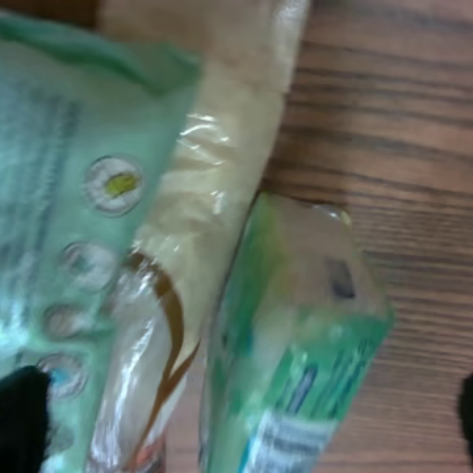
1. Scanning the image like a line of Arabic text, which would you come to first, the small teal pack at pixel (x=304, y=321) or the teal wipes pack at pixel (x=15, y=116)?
The small teal pack
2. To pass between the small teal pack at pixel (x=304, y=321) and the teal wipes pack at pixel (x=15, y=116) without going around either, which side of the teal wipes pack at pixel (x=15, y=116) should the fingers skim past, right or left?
Right
